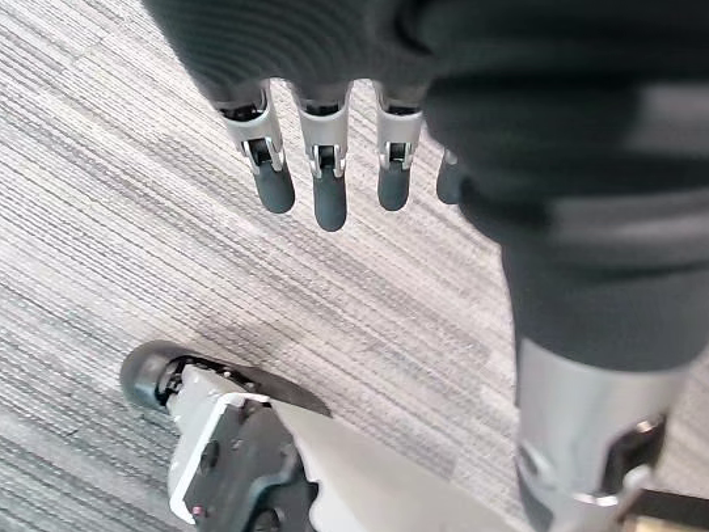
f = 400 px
Which is the far one, the spot at (244, 115) or the spot at (448, 235)? The spot at (448, 235).
Is the spot at (330, 473) set back farther from the camera than the spot at (400, 530)? Yes.
Checking: how far is the spot at (207, 523) from my camera right now, in millimeters? 139mm.
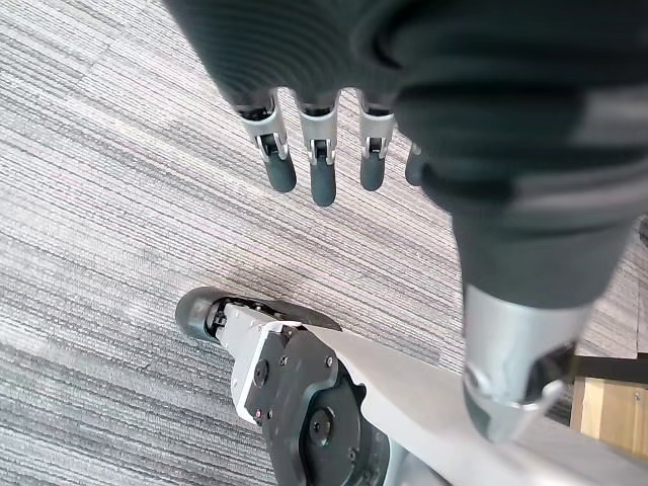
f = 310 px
Which is the far one, the spot at (274, 191) or the spot at (624, 290)? The spot at (624, 290).
Is the spot at (561, 246) set back farther from the camera than the spot at (317, 442)? No.
Checking: how far is the spot at (248, 62) from my camera right now, in millimeters? 65mm.
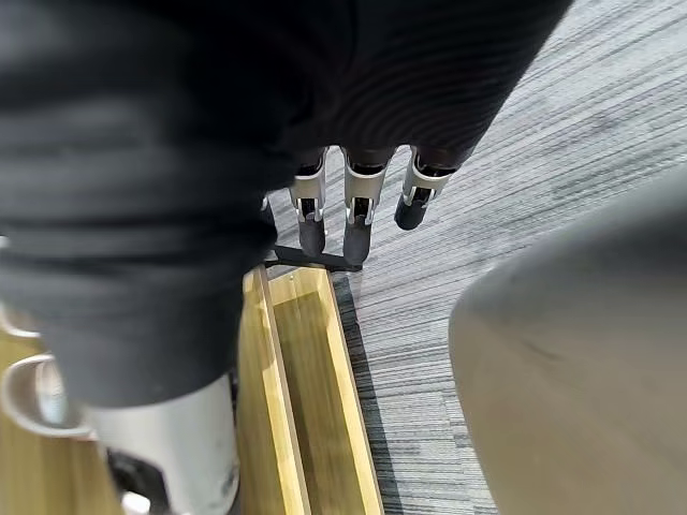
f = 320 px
Which is the far one, the spot at (288, 344) or the spot at (586, 123)? The spot at (288, 344).
Is the spot at (385, 229) set back farther from the camera than the spot at (619, 469)? Yes.
Checking: how far is the spot at (397, 283) from my camera right now, in millimeters? 628mm.
